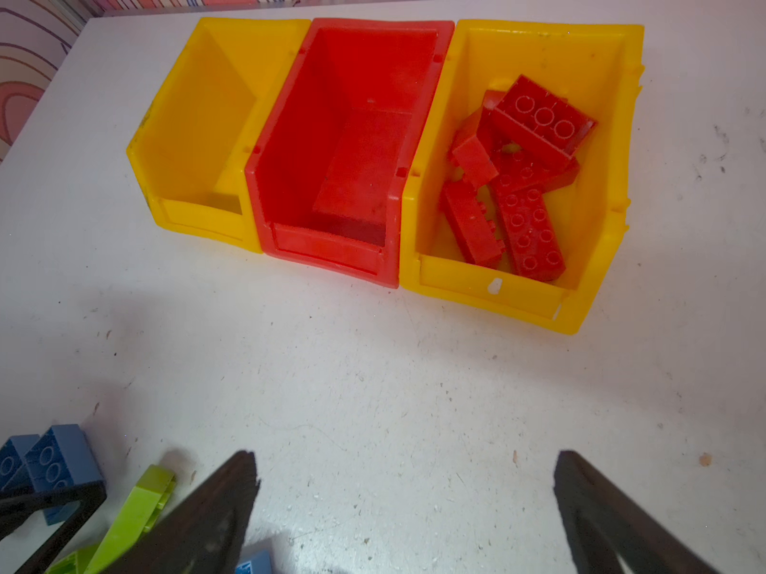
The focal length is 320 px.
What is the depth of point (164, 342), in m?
0.30
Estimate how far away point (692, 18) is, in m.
0.29
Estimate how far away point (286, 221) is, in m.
0.27
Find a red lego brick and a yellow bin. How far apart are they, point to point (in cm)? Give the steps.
Red lego brick: at (532, 116), depth: about 23.0 cm
Yellow bin: at (580, 60), depth: about 22.1 cm
Difference in the image plane: about 4.3 cm
Depth difference = 23.0 - 22.1 = 0.9 cm
Straight-line distance = sqrt(difference in the image plane^2 + depth difference^2) = sqrt(4.3^2 + 0.9^2) = 4.4 cm
